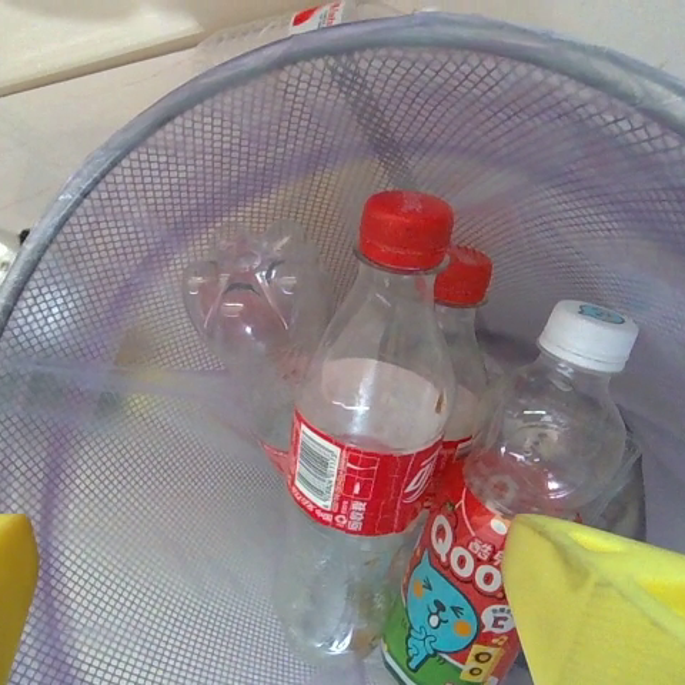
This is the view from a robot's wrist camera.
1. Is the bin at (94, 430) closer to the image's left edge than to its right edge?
yes
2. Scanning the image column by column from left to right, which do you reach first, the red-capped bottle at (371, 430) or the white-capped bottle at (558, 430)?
the red-capped bottle
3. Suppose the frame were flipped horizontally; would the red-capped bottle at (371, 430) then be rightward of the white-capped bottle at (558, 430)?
yes
